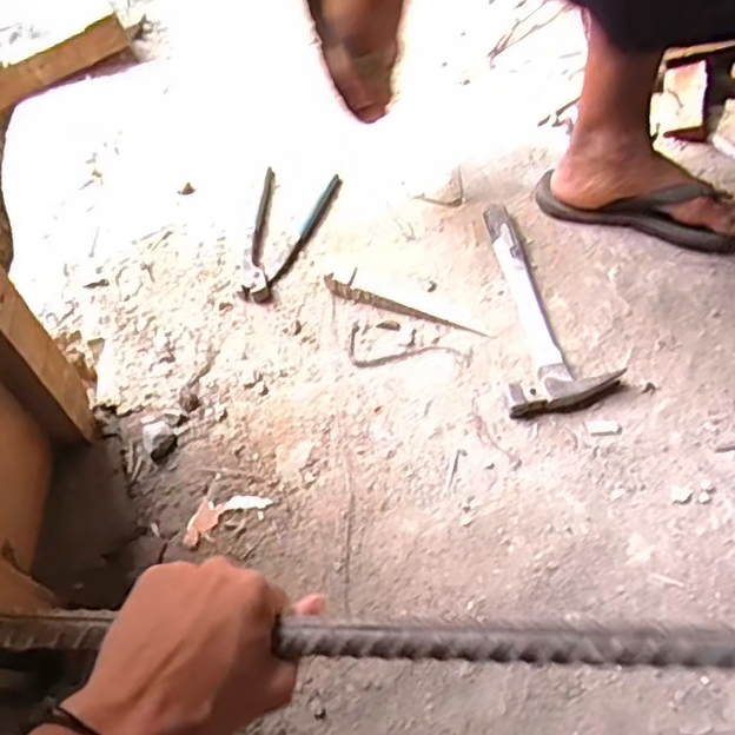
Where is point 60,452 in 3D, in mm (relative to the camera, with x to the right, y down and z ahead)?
(-320, 89, 705)

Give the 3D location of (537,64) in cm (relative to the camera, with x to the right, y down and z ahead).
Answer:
(26.2, -46.7, 104.1)

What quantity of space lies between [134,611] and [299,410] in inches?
15.04

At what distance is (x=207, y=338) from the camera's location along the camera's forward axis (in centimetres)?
79.2

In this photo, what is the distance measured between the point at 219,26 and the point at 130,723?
1130mm

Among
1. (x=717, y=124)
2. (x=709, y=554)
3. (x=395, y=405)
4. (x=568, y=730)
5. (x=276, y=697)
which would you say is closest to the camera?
(x=276, y=697)

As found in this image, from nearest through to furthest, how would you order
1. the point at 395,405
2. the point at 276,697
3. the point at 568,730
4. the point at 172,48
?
the point at 276,697
the point at 568,730
the point at 395,405
the point at 172,48

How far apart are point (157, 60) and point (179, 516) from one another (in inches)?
31.10

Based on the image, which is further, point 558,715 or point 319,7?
point 319,7

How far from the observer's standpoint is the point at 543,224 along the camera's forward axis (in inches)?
33.92

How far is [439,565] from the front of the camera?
2.083ft

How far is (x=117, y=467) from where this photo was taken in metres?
0.705

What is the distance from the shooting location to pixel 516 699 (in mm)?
566

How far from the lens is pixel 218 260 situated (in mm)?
858

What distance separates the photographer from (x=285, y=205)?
0.906 meters

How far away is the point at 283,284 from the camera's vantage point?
2.725 ft

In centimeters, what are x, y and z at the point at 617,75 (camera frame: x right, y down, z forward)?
(25.7, -30.0, 69.5)

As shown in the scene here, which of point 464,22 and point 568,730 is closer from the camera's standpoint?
point 568,730

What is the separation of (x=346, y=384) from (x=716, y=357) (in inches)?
16.21

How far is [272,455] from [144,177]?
1.545ft

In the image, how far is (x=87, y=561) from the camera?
2.100 ft

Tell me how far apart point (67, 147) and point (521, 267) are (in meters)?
0.650

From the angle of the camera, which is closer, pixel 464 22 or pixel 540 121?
pixel 540 121
